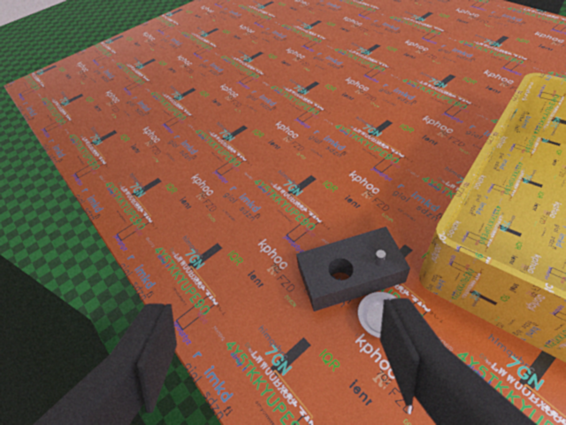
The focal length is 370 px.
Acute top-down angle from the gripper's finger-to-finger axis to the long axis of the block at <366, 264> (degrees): 14°
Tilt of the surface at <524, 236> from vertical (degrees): 90°
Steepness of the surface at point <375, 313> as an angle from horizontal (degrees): 0°
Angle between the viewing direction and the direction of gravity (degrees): 38°
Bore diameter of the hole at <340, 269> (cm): 3cm
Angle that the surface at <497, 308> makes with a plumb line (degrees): 0°
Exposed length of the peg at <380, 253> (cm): 2cm
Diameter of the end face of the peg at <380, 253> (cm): 1cm
